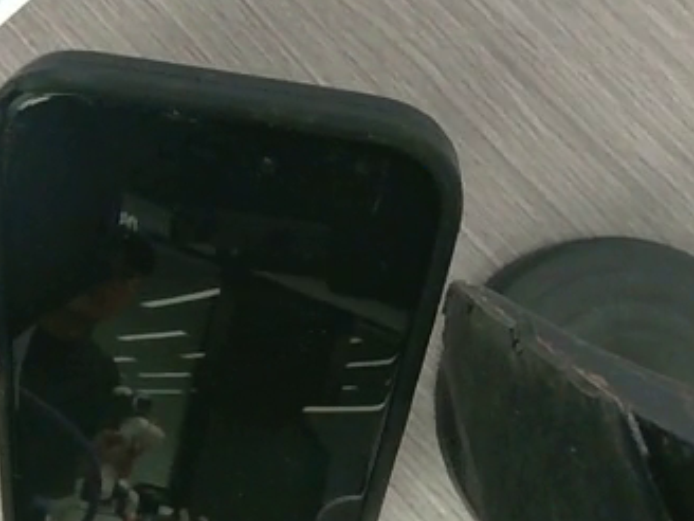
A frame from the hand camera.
depth separation the spot at pixel column 335, row 92 to the spot at pixel column 659, row 77: 0.172 meters
distance from camera to the spot at pixel column 339, row 437: 0.151 meters
the spot at pixel column 96, row 384 range from camera: 0.146 meters
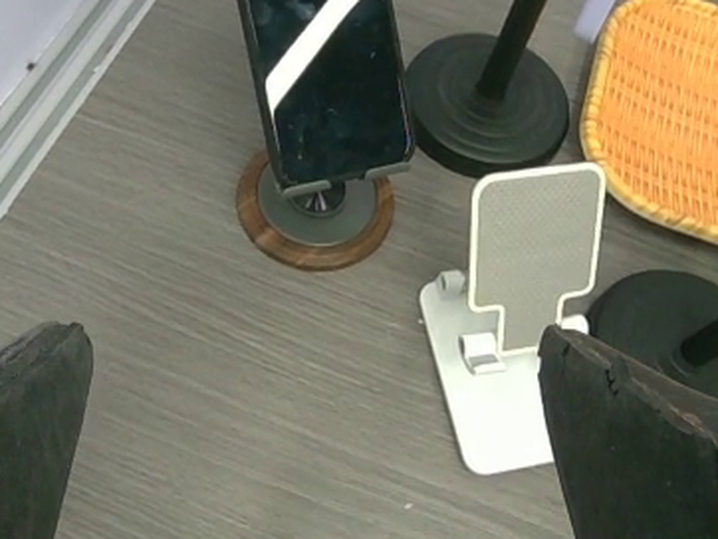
depth separation the spot at pixel column 520, row 502 to the spot at pixel column 207, row 58: 0.103 meters
distance from camera to the spot at pixel column 141, row 52: 0.501 meters
the spot at pixel column 717, row 538 range from camera: 0.088 meters
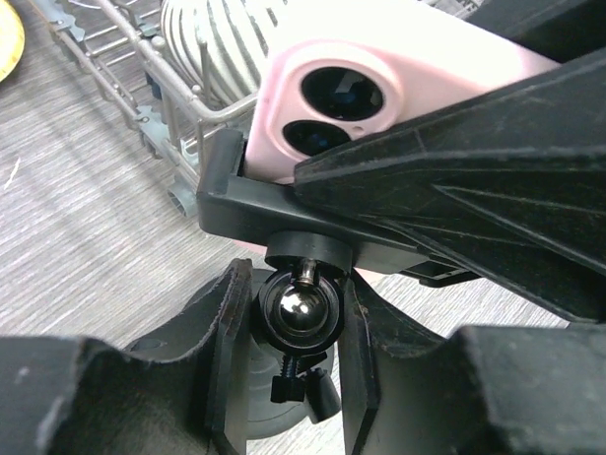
depth separation the spot at pixel column 523, row 194 to the spot at pixel column 328, row 294: 0.043 meters
distance from camera to the spot at pixel column 272, row 181: 0.112 meters
the spot at pixel column 297, row 165 range from camera: 0.098 meters
